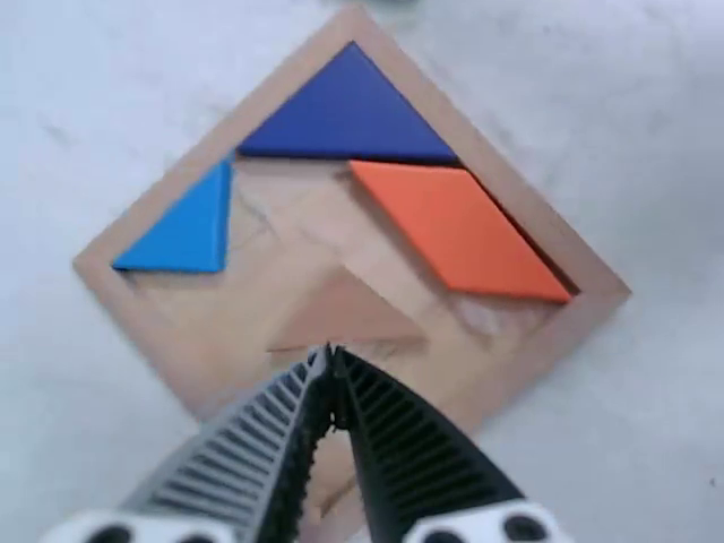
Is the separation between the dark blue triangle located at (345, 113) and the camera under 260mm?

yes

Roughly how far is the light blue triangle located at (187, 232) from the spot at (615, 50) in the actual scene? Tell me briefly.

Looks like 140mm.

Checking: how far is the orange parallelogram located at (457, 225) from my camera right now? Tell me briefly.

147mm or so.

Estimate the camera's range to the light blue triangle located at (187, 232). Tell me briefly.

Around 157mm.

Along the viewing direction, how far away is the square wooden tray located at (214, 321)? Tell me briefly.

163mm or so.

If I'm looking through this camera, how far away is the spot at (135, 413)? Answer in a sentence.

It's about 166mm away.

